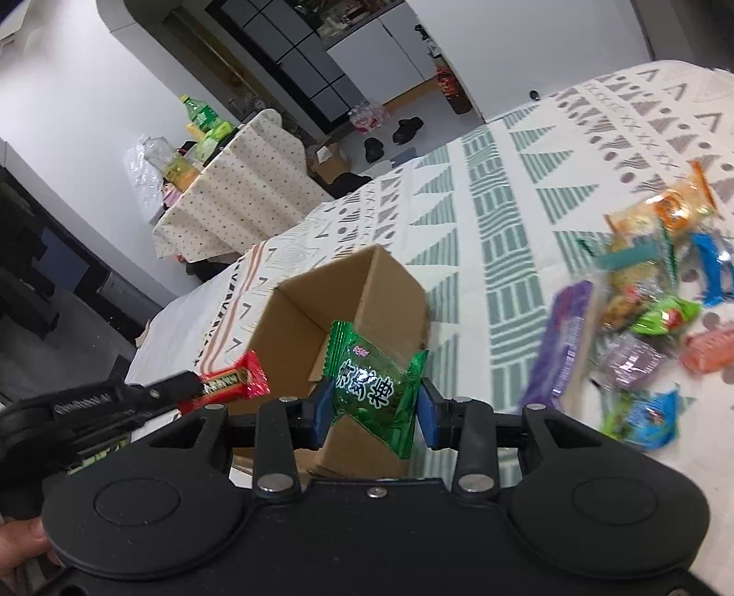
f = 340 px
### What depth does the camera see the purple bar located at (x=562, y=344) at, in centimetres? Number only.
20.3

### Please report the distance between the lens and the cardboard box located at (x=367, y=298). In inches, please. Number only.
10.3

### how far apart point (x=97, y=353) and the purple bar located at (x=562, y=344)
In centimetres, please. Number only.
310.2

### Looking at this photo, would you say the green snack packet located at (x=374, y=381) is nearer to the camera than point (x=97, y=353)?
yes

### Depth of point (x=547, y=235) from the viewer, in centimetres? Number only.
31.1

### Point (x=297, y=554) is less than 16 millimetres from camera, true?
no

